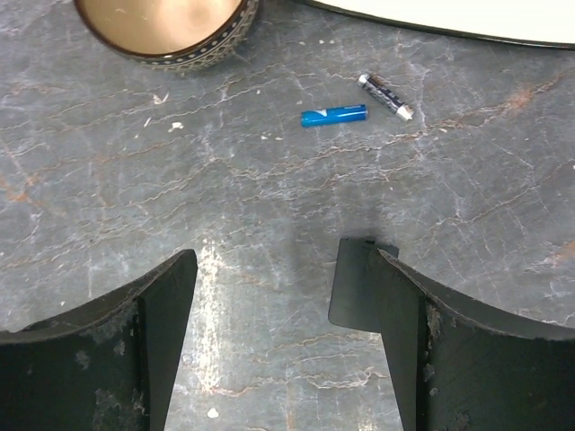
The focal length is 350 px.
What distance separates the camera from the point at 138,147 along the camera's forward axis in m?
0.255

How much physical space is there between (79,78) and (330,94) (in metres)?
0.189

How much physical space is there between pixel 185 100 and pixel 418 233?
186 mm

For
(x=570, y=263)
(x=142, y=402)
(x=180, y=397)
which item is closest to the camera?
(x=142, y=402)

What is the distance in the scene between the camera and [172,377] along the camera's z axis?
0.393 ft

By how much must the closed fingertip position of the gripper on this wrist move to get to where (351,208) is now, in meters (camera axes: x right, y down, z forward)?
(0.046, -0.023, 0.085)

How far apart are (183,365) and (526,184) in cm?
25.8

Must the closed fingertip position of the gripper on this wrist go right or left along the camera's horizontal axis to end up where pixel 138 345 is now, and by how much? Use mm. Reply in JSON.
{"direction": "left", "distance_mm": 37}

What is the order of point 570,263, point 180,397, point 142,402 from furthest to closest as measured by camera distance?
1. point 180,397
2. point 570,263
3. point 142,402

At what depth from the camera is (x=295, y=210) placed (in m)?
0.239

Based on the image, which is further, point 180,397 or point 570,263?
point 180,397

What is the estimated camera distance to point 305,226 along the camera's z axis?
0.237 meters

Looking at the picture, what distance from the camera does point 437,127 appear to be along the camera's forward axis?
230mm

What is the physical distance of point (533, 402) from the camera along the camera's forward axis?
0.187 ft

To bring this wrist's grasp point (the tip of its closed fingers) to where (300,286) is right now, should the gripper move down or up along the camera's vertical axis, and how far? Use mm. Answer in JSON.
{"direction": "down", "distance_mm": 29}

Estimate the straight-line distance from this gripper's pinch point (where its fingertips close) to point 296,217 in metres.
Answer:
0.091

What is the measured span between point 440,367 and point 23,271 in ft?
0.966

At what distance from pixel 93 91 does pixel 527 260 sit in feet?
1.062

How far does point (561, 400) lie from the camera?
0.171ft

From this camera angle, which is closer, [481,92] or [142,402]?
[142,402]

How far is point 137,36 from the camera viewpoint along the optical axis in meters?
0.224

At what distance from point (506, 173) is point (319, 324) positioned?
0.510 feet

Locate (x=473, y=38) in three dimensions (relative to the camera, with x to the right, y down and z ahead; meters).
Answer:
(0.119, -0.113, 0.220)

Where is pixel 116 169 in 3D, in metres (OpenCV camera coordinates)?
(-0.124, -0.034, 0.256)

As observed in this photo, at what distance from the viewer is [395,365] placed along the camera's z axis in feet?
0.385

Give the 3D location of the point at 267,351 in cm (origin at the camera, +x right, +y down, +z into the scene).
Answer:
(-1.3, 9.2, 23.7)
